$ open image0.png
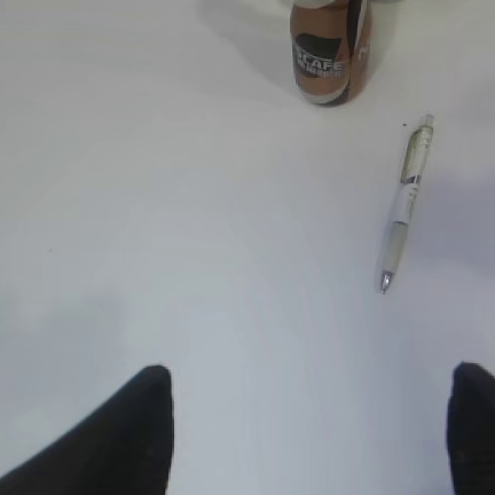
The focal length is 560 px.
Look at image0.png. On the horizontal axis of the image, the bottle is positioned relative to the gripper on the right.
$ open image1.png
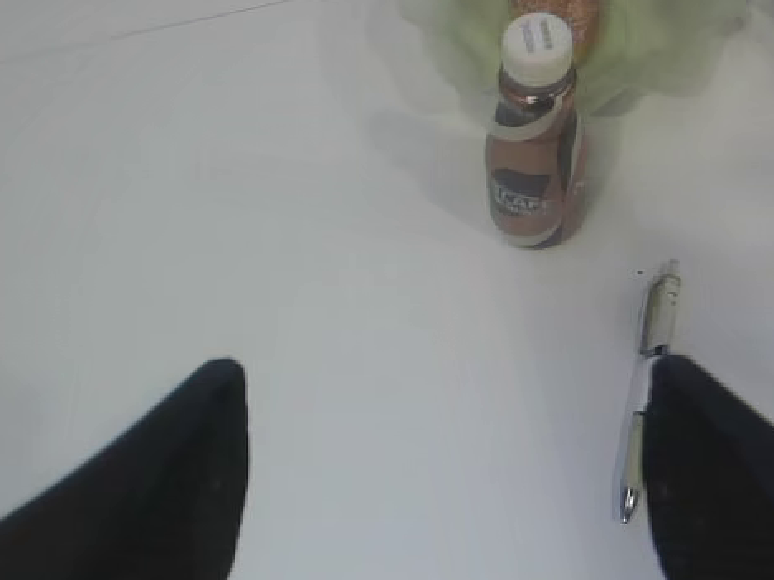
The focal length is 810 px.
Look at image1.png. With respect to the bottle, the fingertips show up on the left side of the frame.
